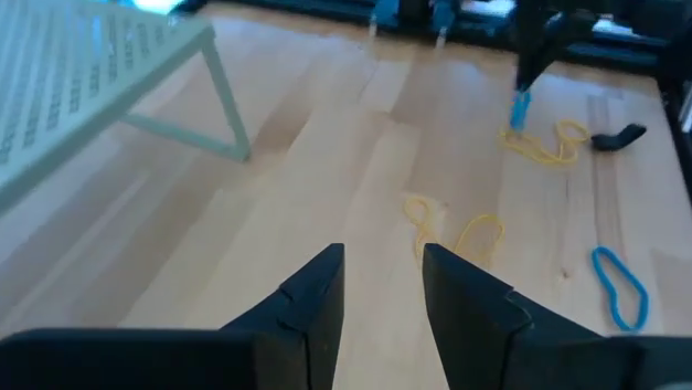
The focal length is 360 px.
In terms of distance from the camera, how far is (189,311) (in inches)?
11.81

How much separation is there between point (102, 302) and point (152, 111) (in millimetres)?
254

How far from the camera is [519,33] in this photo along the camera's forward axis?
337 mm

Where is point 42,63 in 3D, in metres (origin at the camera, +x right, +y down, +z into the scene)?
(-0.217, -0.094, 0.256)

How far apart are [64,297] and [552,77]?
615 millimetres

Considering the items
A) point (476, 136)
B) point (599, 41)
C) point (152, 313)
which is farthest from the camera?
point (599, 41)

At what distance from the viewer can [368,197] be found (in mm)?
370

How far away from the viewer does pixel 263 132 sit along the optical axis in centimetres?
43.2

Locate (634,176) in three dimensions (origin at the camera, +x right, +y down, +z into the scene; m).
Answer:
(0.315, -0.021, 0.383)

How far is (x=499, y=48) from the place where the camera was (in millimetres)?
528

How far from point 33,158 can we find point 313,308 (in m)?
0.219

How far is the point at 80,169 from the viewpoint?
15.68 inches

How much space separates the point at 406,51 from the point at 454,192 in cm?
26.6

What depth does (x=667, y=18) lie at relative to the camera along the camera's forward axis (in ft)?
0.953

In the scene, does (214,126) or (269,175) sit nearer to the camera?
(269,175)

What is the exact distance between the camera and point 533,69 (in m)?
0.356

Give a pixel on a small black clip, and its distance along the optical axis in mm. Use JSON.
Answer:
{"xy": [618, 136], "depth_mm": 401}

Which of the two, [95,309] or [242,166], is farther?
[242,166]
